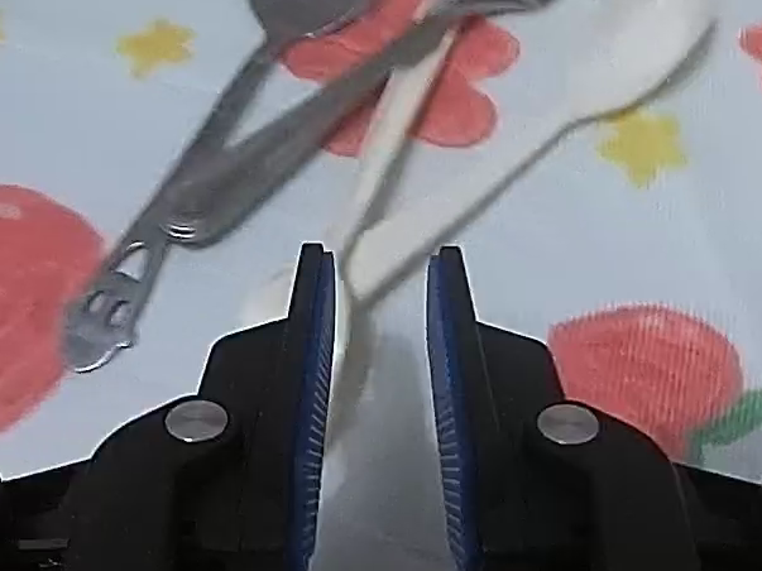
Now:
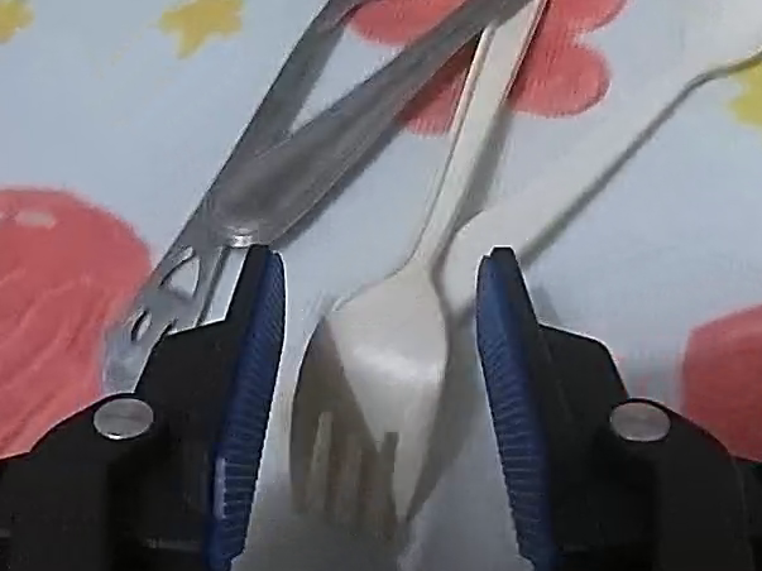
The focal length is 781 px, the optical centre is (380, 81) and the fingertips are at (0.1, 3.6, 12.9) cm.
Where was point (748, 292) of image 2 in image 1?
[603, 299]
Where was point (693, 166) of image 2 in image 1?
[563, 193]
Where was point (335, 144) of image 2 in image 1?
[264, 160]
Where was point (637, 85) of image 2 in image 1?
[520, 125]
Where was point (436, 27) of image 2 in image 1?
[354, 68]
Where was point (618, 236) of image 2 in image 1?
[495, 248]
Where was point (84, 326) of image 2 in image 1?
[43, 303]
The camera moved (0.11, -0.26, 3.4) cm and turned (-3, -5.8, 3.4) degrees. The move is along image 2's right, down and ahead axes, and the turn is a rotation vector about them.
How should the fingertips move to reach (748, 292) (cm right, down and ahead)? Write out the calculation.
Same point in image 1: (603, 299)
Lens distortion: too large to triangulate
Depth ≈ 13.6 cm
Right of the camera ≈ 7.2 cm
Down from the camera ≈ 4.1 cm
Offset = (right, down, depth) - fingertips = (7.2, 4.1, 13.6) - (0.1, 3.6, 12.9) = (7.1, 0.5, 0.7) cm
Between the fingers? no
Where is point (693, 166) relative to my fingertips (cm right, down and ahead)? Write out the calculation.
Same point in image 1: (563, 193)
Lens distortion: too large to triangulate
Depth ≈ 15.6 cm
Right of the camera ≈ 6.7 cm
Down from the camera ≈ 1.8 cm
Offset = (right, down, depth) - fingertips = (6.7, 1.8, 15.6) - (0.1, 3.6, 12.9) = (6.6, -1.8, 2.7) cm
Between the fingers? no
